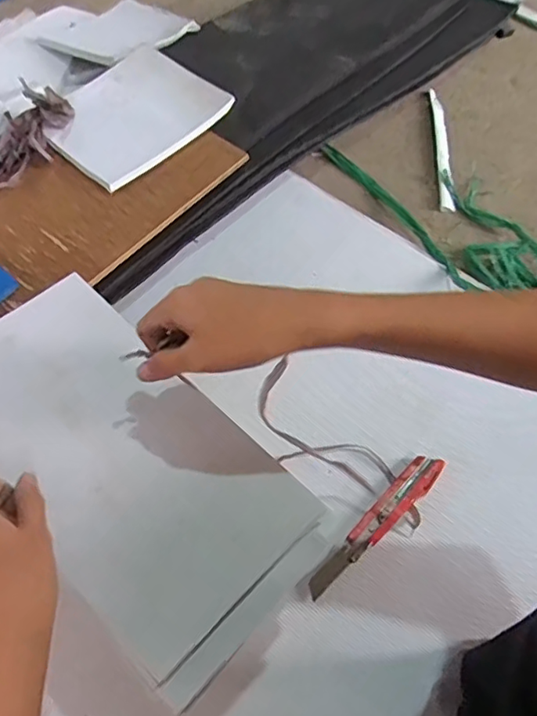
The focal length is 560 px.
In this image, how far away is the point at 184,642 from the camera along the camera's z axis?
1.078 feet

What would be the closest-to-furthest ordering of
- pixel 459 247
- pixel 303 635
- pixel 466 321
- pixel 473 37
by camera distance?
pixel 466 321, pixel 303 635, pixel 459 247, pixel 473 37

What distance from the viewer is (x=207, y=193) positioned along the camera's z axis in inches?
28.34

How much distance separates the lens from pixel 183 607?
0.337 meters

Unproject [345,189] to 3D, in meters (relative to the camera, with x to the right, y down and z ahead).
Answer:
(0.118, -0.258, 0.855)

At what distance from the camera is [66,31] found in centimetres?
93.0

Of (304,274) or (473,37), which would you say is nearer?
(304,274)

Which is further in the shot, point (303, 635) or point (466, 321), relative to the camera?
point (303, 635)

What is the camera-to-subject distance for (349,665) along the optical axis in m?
0.534

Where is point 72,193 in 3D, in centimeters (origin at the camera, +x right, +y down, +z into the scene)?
(-24.8, -20.7, 70.6)

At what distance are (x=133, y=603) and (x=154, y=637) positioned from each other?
0.023 meters

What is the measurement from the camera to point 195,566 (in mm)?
351

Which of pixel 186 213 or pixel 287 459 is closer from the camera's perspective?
pixel 287 459

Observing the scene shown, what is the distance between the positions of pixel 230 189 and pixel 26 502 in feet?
1.740

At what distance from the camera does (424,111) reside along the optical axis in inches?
37.42

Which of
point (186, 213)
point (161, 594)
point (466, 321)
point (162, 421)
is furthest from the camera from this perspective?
point (186, 213)

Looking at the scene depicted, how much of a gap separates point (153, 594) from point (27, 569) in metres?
0.084

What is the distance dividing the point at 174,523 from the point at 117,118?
59.2cm

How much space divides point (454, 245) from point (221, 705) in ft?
2.143

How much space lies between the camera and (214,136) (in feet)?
2.444

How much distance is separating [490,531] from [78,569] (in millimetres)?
431

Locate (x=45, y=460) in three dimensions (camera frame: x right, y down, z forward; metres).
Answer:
(-0.153, 0.070, 0.383)

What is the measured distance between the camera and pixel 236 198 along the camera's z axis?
2.491 feet
